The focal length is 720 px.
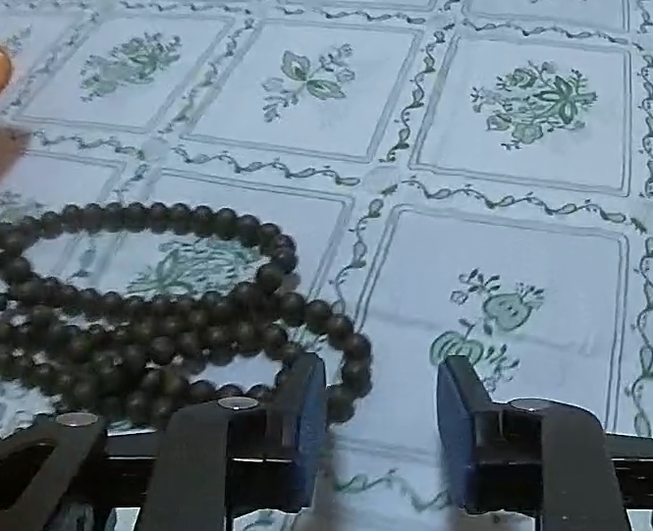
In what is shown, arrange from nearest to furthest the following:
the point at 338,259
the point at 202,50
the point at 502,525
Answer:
the point at 502,525, the point at 338,259, the point at 202,50

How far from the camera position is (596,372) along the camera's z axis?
0.598 feet

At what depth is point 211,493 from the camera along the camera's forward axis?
0.244 feet

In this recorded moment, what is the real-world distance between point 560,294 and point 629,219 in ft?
0.129

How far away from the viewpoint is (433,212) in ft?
0.743

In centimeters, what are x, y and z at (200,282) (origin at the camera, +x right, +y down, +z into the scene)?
(-3.8, 0.5, 22.0)

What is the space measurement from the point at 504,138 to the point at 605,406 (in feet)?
0.349

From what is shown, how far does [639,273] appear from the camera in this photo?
201mm

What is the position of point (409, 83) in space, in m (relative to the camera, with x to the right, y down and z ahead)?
(0.031, -0.069, 0.271)

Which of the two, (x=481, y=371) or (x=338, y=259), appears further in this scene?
(x=338, y=259)

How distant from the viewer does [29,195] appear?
0.842 ft

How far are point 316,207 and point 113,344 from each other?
78mm

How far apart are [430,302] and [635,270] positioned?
6.2 centimetres

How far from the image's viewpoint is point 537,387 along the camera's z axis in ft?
0.598

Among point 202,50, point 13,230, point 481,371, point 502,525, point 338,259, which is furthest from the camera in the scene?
point 202,50

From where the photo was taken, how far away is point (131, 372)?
0.198 metres

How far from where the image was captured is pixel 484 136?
0.810 ft

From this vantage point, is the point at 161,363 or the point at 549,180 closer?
the point at 161,363

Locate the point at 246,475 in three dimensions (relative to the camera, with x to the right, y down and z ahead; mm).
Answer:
(-10, 26, 89)

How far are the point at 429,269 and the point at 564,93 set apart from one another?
9.7cm

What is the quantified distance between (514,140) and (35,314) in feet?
0.549

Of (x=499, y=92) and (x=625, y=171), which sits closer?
(x=625, y=171)

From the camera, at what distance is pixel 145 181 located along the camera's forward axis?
253mm
